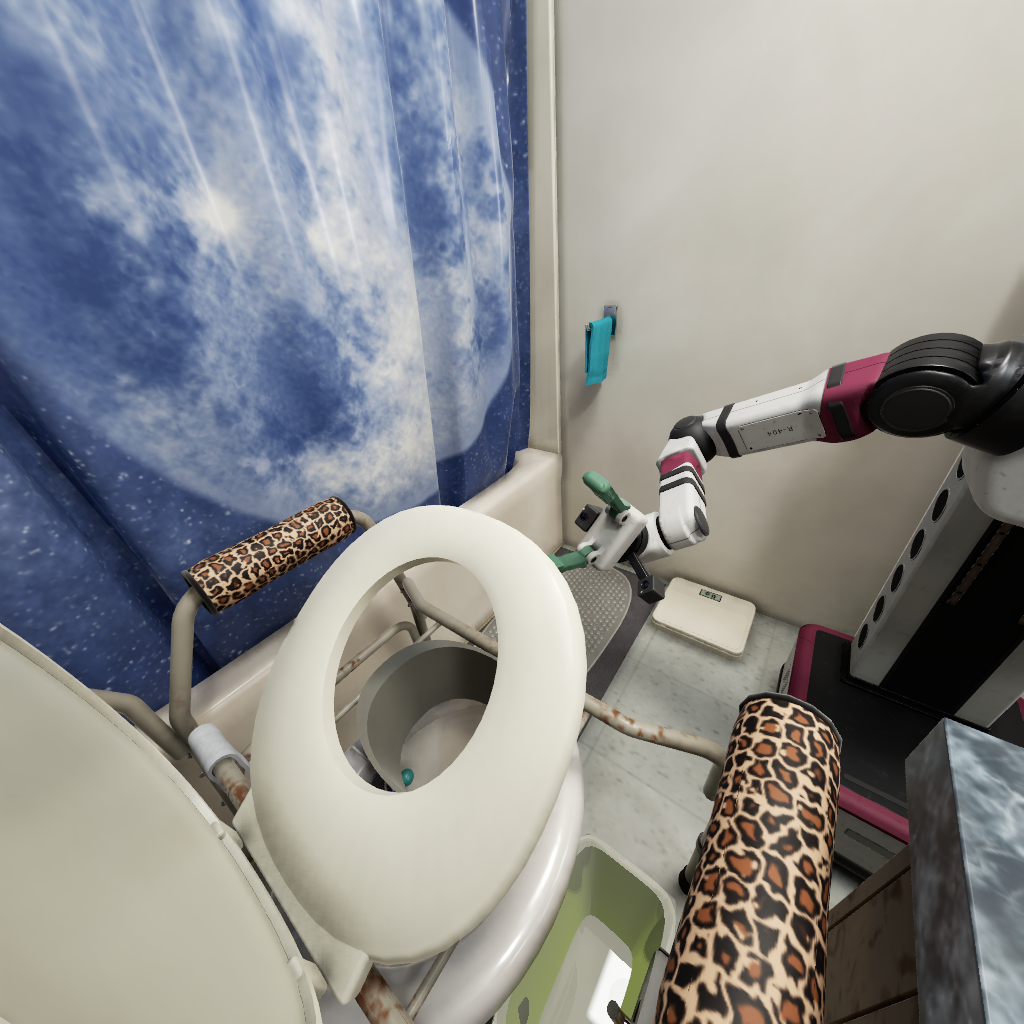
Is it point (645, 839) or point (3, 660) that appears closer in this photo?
point (3, 660)

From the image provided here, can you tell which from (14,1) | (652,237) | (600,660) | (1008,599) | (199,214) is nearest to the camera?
(14,1)

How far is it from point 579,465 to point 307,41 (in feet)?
3.809

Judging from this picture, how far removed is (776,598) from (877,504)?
406mm

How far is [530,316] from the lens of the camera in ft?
4.165

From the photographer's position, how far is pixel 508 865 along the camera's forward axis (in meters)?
0.310

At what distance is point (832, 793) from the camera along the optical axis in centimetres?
27.7

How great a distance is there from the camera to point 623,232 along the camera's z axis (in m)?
1.021

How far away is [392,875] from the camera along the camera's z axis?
1.120ft

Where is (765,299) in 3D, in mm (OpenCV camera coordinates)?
(588, -493, 914)

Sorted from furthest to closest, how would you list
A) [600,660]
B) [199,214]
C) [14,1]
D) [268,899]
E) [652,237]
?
[600,660]
[652,237]
[199,214]
[14,1]
[268,899]

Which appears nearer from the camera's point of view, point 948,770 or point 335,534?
point 948,770

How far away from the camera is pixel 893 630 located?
29.06 inches

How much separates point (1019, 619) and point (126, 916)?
1073mm

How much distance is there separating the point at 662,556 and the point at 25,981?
1.874 ft

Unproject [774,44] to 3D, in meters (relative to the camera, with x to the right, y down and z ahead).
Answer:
(0.487, -0.868, 0.732)

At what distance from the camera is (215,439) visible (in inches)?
25.31

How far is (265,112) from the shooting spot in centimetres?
56.4

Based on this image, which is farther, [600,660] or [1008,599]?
[600,660]

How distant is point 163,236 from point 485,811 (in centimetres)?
78.3

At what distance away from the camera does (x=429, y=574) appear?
106.6 centimetres

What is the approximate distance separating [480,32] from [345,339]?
673 millimetres

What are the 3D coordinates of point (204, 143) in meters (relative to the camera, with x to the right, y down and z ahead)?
(-0.430, -0.515, 0.551)
